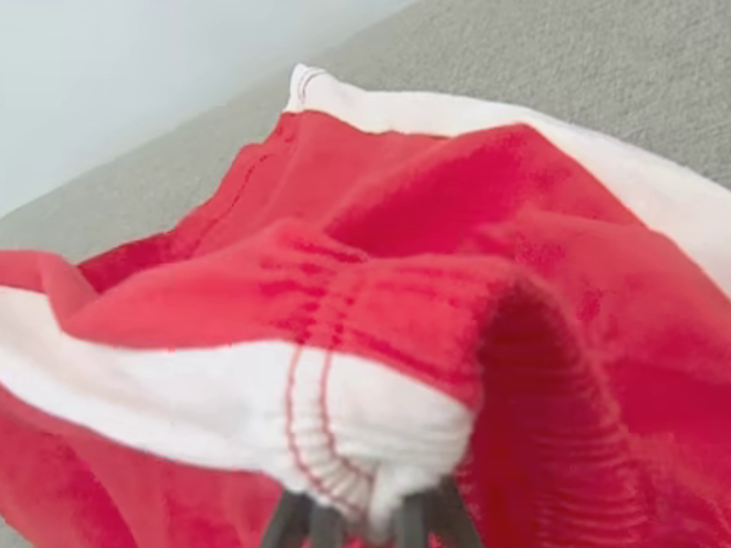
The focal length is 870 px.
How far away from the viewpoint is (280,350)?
9.7cm

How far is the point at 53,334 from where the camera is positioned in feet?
0.41

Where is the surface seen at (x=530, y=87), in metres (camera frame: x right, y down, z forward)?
(0.048, -0.054, 0.268)

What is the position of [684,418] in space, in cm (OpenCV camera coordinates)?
(5.0, 2.3, 13.6)

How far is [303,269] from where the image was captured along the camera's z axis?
0.10 metres

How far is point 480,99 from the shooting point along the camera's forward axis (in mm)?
269

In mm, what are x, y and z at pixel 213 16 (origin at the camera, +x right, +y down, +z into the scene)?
(-100, -166, 606)

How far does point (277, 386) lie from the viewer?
0.316ft

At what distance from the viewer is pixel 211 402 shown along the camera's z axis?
10.4cm

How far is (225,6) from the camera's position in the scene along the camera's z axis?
1.955ft

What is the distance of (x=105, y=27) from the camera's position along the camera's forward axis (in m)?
0.64

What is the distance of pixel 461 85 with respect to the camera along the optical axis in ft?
0.97
